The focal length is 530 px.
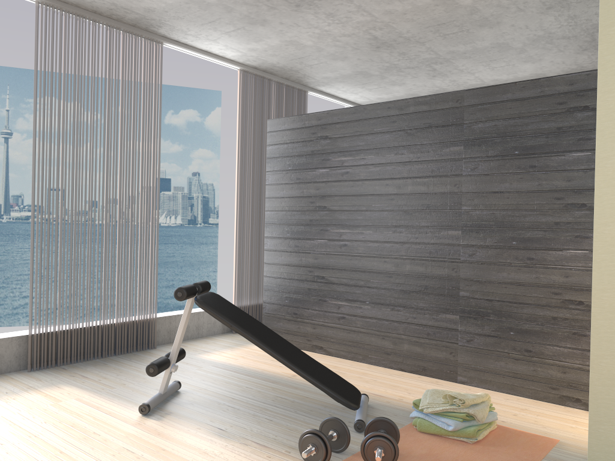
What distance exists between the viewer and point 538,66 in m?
5.28

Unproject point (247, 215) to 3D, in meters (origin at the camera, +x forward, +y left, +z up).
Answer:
(5.60, 0.63, 0.15)

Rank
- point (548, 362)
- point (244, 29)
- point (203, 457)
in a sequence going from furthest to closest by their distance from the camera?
point (244, 29) → point (548, 362) → point (203, 457)

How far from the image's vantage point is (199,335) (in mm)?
5236

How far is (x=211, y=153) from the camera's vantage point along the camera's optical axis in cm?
3410

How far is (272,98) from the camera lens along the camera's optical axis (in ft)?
19.2

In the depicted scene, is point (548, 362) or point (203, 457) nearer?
point (203, 457)

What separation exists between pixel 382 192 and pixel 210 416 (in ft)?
7.16

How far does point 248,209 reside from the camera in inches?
221

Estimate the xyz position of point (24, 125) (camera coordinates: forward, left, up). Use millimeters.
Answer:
(30374, 16115, 6011)

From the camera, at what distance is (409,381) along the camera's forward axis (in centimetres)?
391

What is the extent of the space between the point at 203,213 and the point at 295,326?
2990cm

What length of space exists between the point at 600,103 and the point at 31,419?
3.40 meters

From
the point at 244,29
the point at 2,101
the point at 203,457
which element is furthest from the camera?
the point at 2,101

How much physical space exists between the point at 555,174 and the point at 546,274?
0.65m

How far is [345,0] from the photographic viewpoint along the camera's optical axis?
3.87m

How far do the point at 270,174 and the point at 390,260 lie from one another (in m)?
1.53

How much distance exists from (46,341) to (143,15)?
2.64 meters

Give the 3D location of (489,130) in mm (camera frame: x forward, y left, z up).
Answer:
(3755, -1285, 705)

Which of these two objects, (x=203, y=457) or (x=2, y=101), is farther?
(x=2, y=101)

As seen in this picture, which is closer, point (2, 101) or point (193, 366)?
point (193, 366)

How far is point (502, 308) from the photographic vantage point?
3685 mm

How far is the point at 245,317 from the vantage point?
10.8 feet
